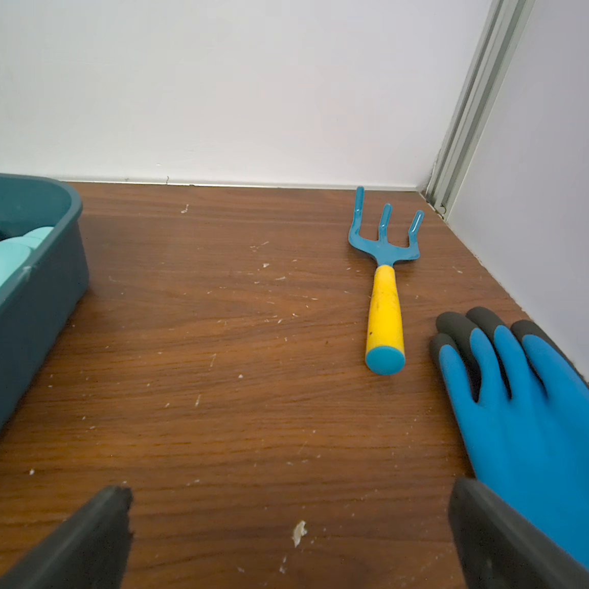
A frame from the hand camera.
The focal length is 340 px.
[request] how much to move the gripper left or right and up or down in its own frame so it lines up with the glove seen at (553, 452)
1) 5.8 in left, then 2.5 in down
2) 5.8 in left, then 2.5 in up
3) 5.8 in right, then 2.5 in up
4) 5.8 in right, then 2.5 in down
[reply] 4
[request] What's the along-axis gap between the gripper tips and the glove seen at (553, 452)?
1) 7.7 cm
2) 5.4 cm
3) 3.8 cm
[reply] 1
